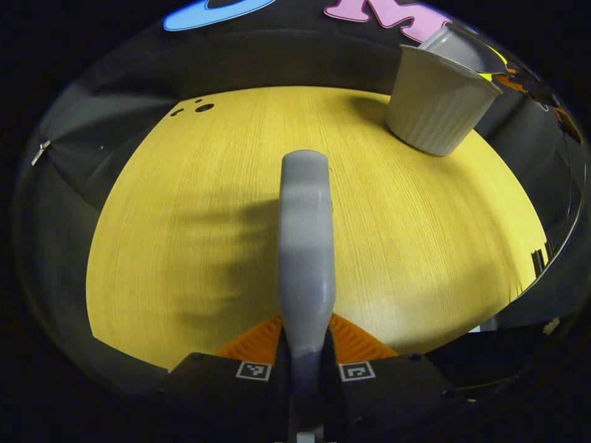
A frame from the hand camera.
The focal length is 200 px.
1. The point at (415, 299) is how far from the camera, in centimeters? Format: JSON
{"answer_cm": 18}
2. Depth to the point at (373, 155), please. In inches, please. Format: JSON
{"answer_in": 12}
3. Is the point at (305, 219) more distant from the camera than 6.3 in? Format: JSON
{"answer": false}
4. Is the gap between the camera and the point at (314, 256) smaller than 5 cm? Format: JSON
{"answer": false}
